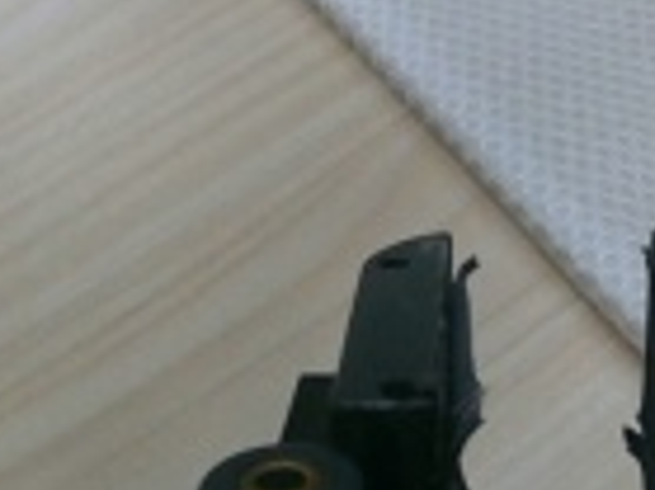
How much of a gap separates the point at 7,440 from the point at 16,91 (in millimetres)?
78

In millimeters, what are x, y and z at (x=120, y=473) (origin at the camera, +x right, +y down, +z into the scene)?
(-33, 38, 176)

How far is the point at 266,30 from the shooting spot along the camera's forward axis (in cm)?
22.3

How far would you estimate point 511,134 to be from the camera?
0.197 metres

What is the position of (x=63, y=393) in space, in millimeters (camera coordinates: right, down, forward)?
(-45, 26, 185)

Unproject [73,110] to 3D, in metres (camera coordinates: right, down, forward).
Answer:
(-0.051, -0.028, 0.219)

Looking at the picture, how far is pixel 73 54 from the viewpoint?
0.228 meters

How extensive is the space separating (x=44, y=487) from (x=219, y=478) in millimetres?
113

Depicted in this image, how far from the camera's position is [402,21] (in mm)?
216

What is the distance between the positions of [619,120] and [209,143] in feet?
0.267

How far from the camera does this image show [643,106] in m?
0.195

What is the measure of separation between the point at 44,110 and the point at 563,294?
114mm

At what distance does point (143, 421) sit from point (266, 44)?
0.085m

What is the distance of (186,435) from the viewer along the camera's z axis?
0.177 metres

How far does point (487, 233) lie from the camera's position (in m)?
0.189

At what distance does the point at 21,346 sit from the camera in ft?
0.629

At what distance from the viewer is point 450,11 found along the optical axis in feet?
0.708

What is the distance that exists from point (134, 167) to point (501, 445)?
0.303ft
